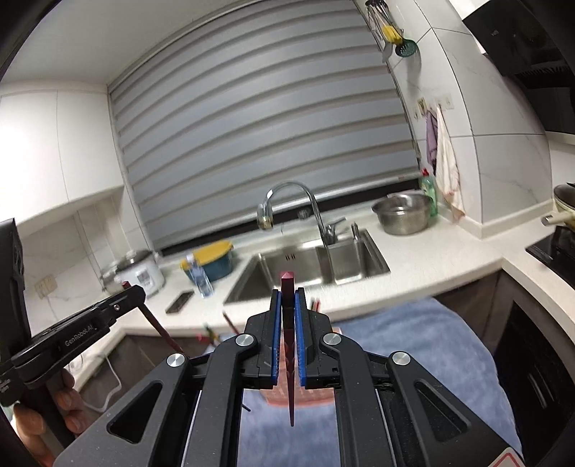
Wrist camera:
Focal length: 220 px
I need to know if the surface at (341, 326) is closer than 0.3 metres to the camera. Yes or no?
no
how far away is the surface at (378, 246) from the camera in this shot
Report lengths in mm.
804 millimetres
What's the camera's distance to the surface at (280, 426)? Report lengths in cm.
31.9 centimetres
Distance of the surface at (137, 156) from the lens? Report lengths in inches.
43.6 inches
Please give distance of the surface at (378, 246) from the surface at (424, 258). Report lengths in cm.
21.0 centimetres
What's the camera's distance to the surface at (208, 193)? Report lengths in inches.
45.2 inches
